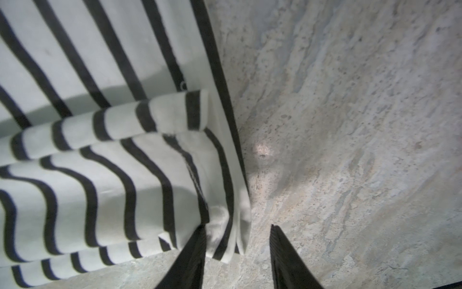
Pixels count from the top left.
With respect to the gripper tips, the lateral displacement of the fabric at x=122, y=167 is 5.7 centimetres to the left.
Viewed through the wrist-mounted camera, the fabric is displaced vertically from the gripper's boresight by 4.0 centimetres up.
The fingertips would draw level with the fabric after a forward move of 0.8 centimetres.
